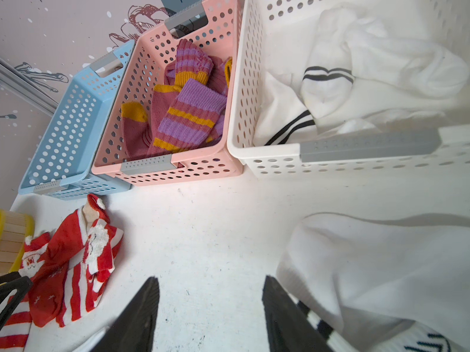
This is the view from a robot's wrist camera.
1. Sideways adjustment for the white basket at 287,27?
right by 128 millimeters
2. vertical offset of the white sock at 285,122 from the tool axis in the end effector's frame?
up by 31 millimeters
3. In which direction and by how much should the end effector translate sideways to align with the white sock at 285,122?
right by 93 millimeters
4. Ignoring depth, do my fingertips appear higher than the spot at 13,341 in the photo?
yes
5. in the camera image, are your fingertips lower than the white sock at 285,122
yes
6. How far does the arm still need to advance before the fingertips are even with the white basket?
about 338 millimeters
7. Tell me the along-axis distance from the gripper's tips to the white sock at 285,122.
about 186 millimeters
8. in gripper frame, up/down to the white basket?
up by 146 millimeters
